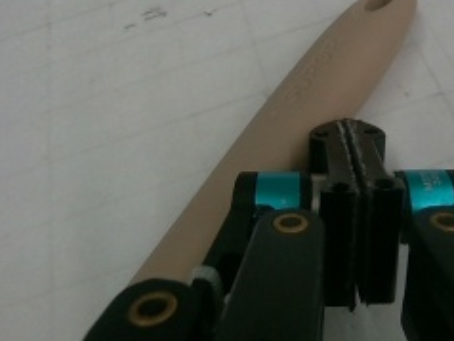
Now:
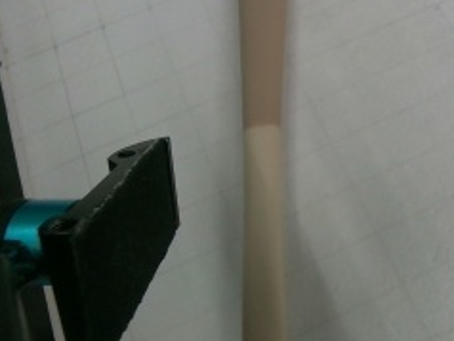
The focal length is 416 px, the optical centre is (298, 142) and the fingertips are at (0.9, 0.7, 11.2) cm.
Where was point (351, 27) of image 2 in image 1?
[144, 115]
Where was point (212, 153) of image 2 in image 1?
out of view
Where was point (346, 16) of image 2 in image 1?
[143, 98]
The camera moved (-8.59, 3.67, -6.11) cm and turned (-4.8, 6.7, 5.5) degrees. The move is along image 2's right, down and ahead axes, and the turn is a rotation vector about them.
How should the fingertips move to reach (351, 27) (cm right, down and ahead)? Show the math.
Same point in image 1: (144, 115)
Lens distortion: small
With the camera's turn undone = (144, 115) rotated by (4.8, -6.7, -5.5) degrees = (81, 96)
Shift in x = 81 - 351 = -270 px
Pixels from centre = 81 - 298 = -217 px
Depth = (focal length * move right - pixels from centre * move ahead) / shift = (416 * (-8.59) - (-217) * (-6.11)) / (-270) = (-3573.44 - 1325.87) / (-270) = -4899.31 / (-270) = 18.1 cm
Right of the camera = (x - centre x) * depth / focal length = (351 - 298) * 18.1 / 416 = 2.3 cm
Down from the camera = (y - centre y) * depth / focal length = (27 - 142) * 18.1 / 416 = -5.0 cm
From the fingertips = (right, down, depth) - fingertips = (2.3, -5.0, 18.1) - (0.9, 0.7, 11.2) = (1.4, -5.7, 6.9) cm
Would the fingertips close on that exact spot? no
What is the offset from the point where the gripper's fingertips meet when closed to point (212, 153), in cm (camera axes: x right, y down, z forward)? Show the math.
Same point in image 1: out of view, so can't triangulate
Depth by eye ≈ 16.4 cm
Right of the camera = (x - centre x) * depth / focal length = (212 - 298) * 16.4 / 416 = -3.4 cm
Down from the camera = (y - centre y) * depth / focal length = (153 - 142) * 16.4 / 416 = 0.4 cm
From the fingertips = (right, down, depth) - fingertips = (-3.4, 0.4, 16.4) - (0.9, 0.7, 11.2) = (-4.3, -0.3, 5.2) cm
Would the fingertips close on that exact spot? no
